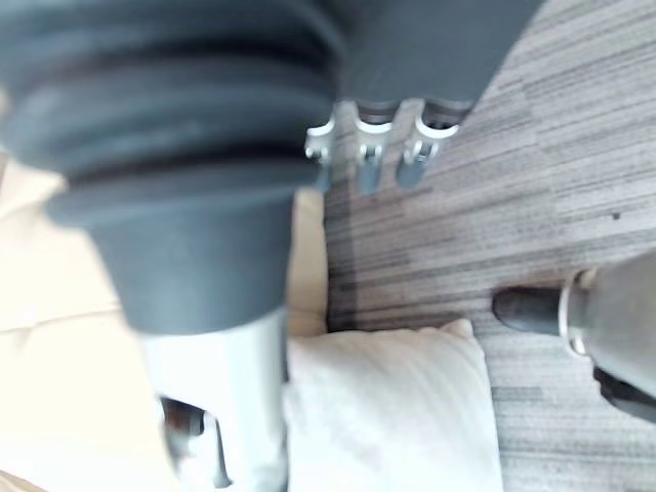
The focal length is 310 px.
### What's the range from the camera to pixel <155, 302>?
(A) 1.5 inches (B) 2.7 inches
(B) 2.7 inches

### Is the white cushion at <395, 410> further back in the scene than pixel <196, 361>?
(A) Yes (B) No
(A) Yes

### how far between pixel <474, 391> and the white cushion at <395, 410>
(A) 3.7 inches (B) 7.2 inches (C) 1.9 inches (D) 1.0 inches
(B) 7.2 inches

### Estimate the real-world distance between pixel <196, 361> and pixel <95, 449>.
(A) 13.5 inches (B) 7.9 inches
(A) 13.5 inches

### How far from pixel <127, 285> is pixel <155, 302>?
0.3 inches

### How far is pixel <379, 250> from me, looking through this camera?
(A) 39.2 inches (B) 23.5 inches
(B) 23.5 inches

